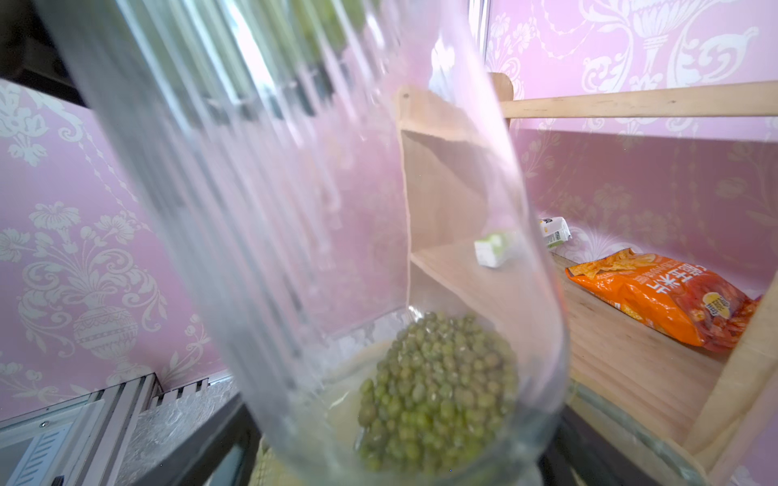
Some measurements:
Q: Please find the distance between the orange snack bag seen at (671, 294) and the gripper's fingertips. Answer in inches. Digits only.
A: 13.4
